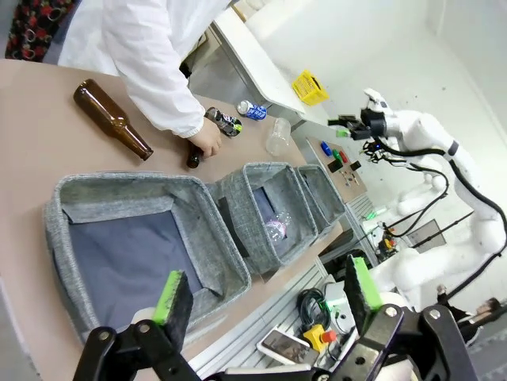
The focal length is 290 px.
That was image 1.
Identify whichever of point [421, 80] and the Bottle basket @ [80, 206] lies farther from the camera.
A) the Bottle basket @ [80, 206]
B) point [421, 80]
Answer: B
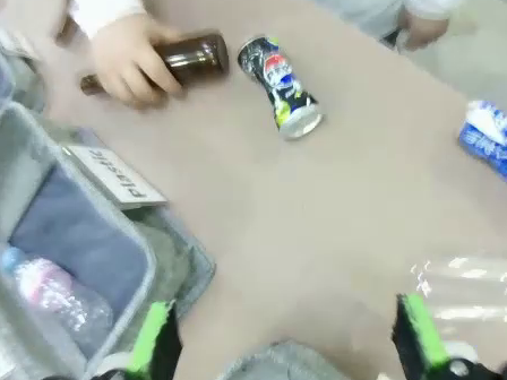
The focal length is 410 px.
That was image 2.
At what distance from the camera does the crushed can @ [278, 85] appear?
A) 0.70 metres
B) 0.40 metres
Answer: B
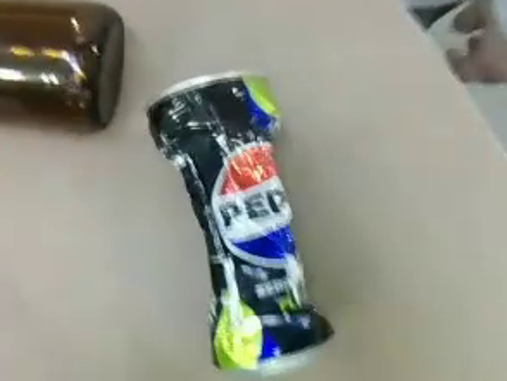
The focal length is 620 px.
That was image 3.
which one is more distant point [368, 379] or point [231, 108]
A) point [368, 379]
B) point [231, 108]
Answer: A
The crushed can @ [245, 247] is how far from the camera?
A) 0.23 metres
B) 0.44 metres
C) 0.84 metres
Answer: A
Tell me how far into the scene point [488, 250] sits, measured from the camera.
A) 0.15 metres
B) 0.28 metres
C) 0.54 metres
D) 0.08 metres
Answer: B
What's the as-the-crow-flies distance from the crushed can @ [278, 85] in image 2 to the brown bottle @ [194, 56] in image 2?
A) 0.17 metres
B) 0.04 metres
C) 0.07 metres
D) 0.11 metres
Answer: D
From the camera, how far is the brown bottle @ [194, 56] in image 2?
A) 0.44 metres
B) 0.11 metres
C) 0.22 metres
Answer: A
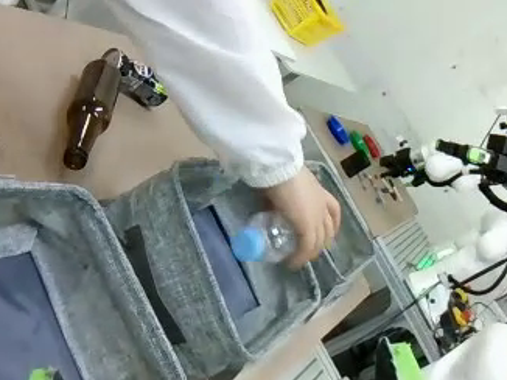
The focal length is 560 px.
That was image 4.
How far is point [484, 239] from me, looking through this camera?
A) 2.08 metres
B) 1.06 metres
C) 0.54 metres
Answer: A
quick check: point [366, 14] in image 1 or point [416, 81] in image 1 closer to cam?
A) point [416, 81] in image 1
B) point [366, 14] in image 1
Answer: B
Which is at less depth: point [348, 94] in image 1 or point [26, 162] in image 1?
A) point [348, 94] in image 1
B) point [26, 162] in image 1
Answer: B
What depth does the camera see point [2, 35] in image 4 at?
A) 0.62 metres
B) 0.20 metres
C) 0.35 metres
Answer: A
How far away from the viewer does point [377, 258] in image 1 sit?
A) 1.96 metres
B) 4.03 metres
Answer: A
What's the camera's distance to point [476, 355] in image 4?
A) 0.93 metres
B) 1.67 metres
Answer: A
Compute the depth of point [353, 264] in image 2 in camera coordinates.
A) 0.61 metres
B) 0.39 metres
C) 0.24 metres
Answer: B
